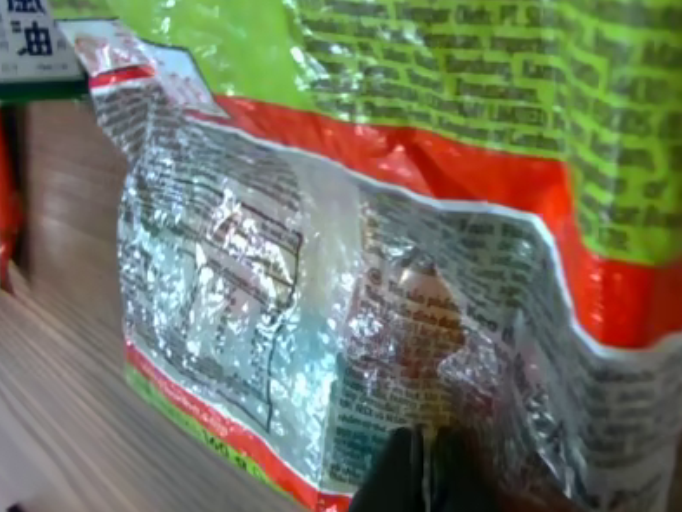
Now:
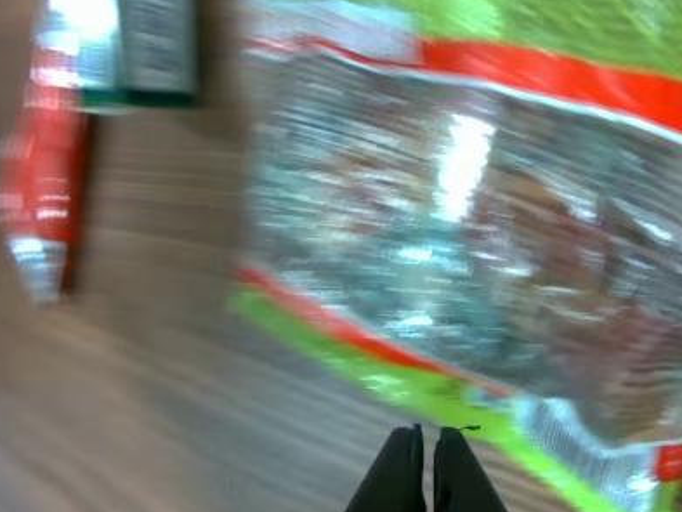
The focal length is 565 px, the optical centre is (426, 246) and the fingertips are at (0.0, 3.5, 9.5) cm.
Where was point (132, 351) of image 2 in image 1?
[78, 343]
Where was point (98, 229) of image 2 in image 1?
[36, 215]
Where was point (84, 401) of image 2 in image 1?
[50, 379]
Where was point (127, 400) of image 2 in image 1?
[81, 387]
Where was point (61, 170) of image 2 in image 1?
out of view
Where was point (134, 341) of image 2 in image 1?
[78, 333]
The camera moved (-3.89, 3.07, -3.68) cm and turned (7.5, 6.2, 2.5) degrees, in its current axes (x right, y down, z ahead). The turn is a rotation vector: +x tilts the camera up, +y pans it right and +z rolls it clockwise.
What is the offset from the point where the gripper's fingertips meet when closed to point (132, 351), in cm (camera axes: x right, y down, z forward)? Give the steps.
In image 1: (78, 343)
Lens distortion: small
With the camera's turn undone = (78, 343) rotated by (-7.5, -6.2, -2.5) degrees = (-21, 451)
Shift in x = -21 - 132 = -153 px
Pixels from centre = -21 - 426 = -447 px
Depth = (focal length * move right - pixels from centre * move ahead) / shift = (565 * (-3.89) - (-447) * (-3.68)) / (-153) = (-2197.85 - 1644.96) / (-153) = -3842.81 / (-153) = 25.1 cm
Right of the camera = (x - centre x) * depth / focal length = (132 - 426) * 25.1 / 565 = -13.1 cm
Down from the camera = (y - centre y) * depth / focal length = (351 - 246) * 25.1 / 565 = 4.7 cm
From the fingertips = (right, down, depth) - fingertips = (-13.1, 4.7, 25.1) - (0.0, 3.5, 9.5) = (-13.1, 1.2, 15.6) cm
Between the fingers? no
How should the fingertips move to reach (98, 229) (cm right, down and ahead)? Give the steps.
In image 1: (36, 215)
Lens distortion: small
With the camera's turn undone = (36, 215) rotated by (-7.5, -6.2, -2.5) degrees = (-63, 310)
Shift in x = -63 - 98 = -161 px
Pixels from centre = -63 - 426 = -489 px
Depth = (focal length * move right - pixels from centre * move ahead) / shift = (565 * (-3.89) - (-489) * (-3.68)) / (-161) = (-2197.85 - 1799.52) / (-161) = -3997.37 / (-161) = 24.8 cm
Right of the camera ≈ -14.6 cm
Down from the camera ≈ -0.7 cm
From the fingertips = (right, down, depth) - fingertips = (-14.6, -0.7, 24.8) - (0.0, 3.5, 9.5) = (-14.6, -4.2, 15.3) cm
Between the fingers? no
